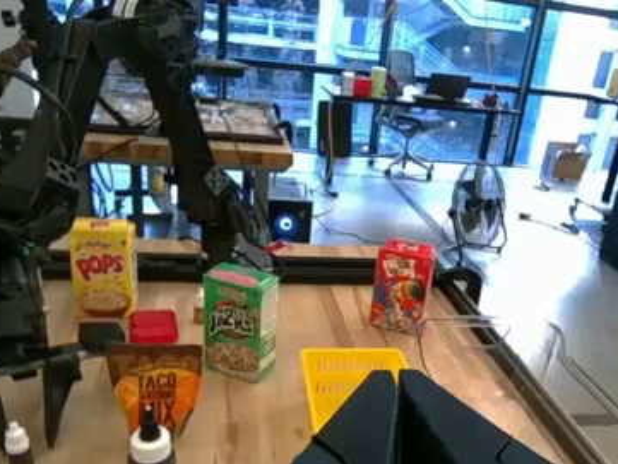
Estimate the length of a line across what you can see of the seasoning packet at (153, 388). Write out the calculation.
Actual span ≈ 7.1 cm
Edge pixels: (114, 388), (198, 390)
Span in the image = sqrt((198 - 114)^2 + (390 - 388)^2) = 84 px
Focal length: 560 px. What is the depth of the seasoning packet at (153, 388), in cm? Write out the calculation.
Depth = focal length * actual span / span in the image = 560 * 7.1 / 84 = 47.3 cm
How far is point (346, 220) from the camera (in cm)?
342.3
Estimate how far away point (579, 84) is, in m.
4.414
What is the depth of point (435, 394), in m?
0.093
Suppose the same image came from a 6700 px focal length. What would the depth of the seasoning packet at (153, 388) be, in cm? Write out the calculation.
Depth = focal length * actual span / span in the image = 6700 * 7.1 / 84 = 566.3 cm
